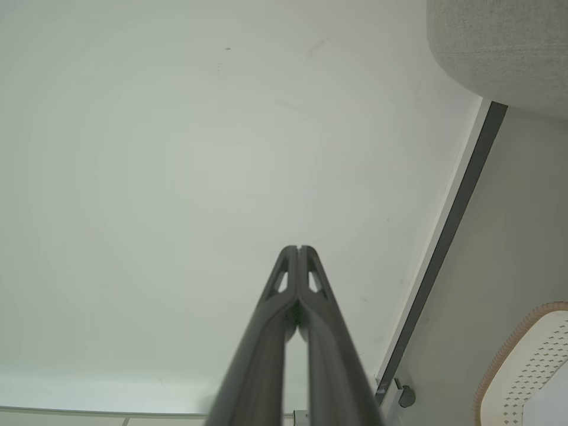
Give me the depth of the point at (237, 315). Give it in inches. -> About 34.0in
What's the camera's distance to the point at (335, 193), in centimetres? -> About 68.7cm
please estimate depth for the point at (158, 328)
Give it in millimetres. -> About 885mm
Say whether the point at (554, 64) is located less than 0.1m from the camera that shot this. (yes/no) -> No
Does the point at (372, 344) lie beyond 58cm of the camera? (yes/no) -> Yes
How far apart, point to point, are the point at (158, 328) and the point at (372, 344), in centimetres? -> About 69.8cm
